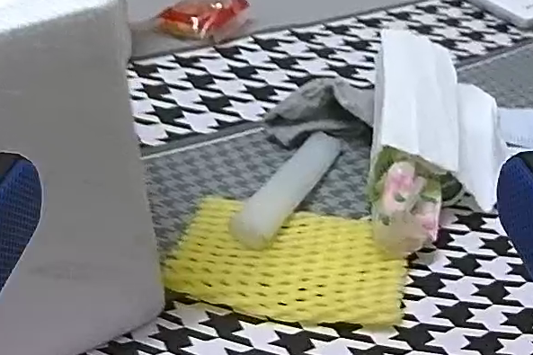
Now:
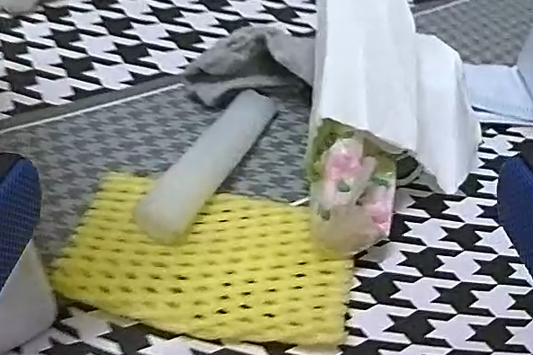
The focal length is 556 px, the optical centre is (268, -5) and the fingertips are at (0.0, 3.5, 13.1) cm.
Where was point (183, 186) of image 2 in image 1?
[267, 206]
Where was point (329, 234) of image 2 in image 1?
[388, 236]
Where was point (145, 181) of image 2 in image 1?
[235, 202]
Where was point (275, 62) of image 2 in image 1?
[341, 108]
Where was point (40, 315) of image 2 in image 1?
[150, 307]
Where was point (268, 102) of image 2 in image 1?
[335, 143]
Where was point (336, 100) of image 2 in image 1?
[393, 134]
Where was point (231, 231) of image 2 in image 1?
[307, 239]
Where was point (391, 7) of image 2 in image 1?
[437, 60]
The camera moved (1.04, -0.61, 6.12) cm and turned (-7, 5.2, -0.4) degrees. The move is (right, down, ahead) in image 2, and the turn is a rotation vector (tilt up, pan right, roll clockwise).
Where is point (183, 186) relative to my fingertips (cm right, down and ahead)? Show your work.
In image 1: (267, 206)
Lens distortion: noticeable, but triangulation still works here
Without the rotation = (267, 206) rotated by (7, -5.2, 0.4) degrees = (216, 132)
Disparity in y = 132 - 186 = -54 px
Pixels from centre = 132 - (-5) = 137 px
Depth = (focal length × move down - pixels from centre × move ahead) / disparity = (556 × (-0.61) - 137 × 6.12) / (-54) = (-339.16 - 838.44) / (-54) = -1177.6 / (-54) = 21.8 cm
Right of the camera ≈ -3.5 cm
Down from the camera ≈ 7.9 cm
From the fingertips = (right, down, depth) - fingertips = (-3.5, 7.9, 21.8) - (0.0, 3.5, 13.1) = (-3.5, 4.4, 8.7) cm
Between the fingers? no
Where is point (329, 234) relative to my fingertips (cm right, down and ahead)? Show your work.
In image 1: (388, 236)
Lens distortion: too large to triangulate
Depth ≈ 19.3 cm
Right of the camera ≈ 2.3 cm
Down from the camera ≈ 8.9 cm
From the fingertips = (right, down, depth) - fingertips = (2.3, 8.9, 19.3) - (0.0, 3.5, 13.1) = (2.3, 5.4, 6.2) cm
Between the fingers? no
